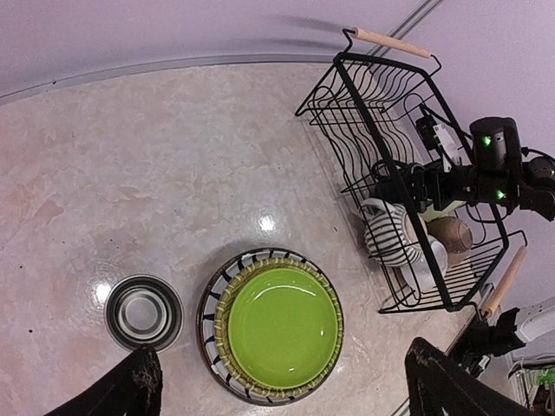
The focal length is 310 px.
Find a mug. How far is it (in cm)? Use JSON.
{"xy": [390, 236], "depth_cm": 43.3}
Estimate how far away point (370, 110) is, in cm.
67.8
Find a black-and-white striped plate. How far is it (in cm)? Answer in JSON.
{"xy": [245, 259], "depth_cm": 38.6}
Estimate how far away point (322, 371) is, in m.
0.353
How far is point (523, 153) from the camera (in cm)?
34.7
